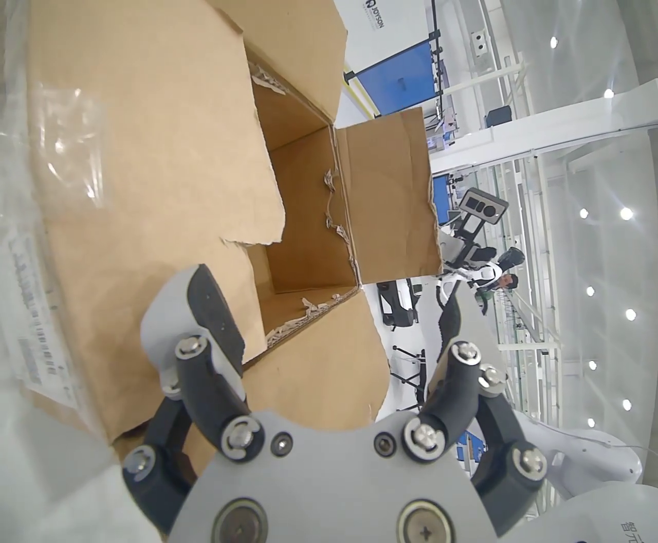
the cardboard @ [155, 153] to the spot at pixel [92, 344] depth separation (millimeters) = 29
the spot at pixel [127, 527] camera distance (millimeters) = 194
depth order the spot at pixel [564, 34] vs the spot at pixel [98, 152] - farther = spot at pixel [564, 34]
the spot at pixel [500, 270] or the spot at pixel [554, 252] nearer camera = spot at pixel [500, 270]
viewer distance to the spot at pixel [93, 57] (millimeters) = 94
